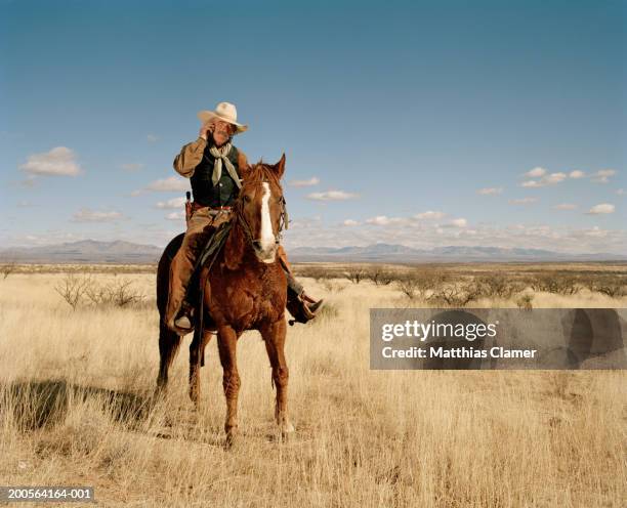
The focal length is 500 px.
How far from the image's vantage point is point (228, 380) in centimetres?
515

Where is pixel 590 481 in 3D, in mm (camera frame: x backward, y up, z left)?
(-4512, -2043, -2484)

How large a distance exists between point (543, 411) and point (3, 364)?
8287 mm

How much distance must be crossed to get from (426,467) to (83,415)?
364 cm

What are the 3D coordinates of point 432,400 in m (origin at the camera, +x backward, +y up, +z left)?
(-6.78, -1.98, -1.61)

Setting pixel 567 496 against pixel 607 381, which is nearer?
pixel 567 496

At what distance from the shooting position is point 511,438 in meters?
5.27

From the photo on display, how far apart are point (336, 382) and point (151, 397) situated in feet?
10.4

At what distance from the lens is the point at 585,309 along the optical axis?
45.6 feet

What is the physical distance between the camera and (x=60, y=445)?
5.00 m

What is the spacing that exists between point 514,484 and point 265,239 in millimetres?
2982

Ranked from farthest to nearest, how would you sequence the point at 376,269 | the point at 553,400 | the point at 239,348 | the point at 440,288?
the point at 376,269 → the point at 440,288 → the point at 239,348 → the point at 553,400

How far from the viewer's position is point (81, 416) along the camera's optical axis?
17.7ft

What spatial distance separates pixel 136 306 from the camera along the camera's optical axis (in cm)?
1772

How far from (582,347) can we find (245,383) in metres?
8.22

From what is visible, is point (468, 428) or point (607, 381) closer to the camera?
point (468, 428)

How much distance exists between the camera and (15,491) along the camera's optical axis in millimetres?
3754

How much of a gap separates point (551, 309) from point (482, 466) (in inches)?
501

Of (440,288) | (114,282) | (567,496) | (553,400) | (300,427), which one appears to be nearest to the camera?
(567,496)

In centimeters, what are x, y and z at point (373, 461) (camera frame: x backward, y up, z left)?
(-480, -198, -57)

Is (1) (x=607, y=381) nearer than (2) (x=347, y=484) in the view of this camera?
No

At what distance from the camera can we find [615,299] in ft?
84.3

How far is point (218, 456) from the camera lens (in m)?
4.84
